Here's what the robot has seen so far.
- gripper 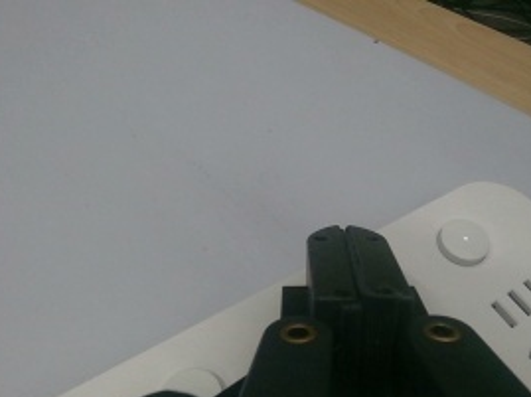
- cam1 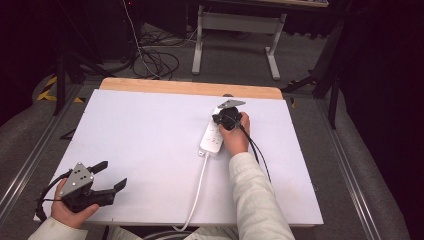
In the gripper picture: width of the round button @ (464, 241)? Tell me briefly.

0.015 meters or so.

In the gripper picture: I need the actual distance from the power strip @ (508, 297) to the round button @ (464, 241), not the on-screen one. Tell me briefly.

Roughly 0.019 meters in a straight line.

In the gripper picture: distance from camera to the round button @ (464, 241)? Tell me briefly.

About 0.121 meters from the camera.

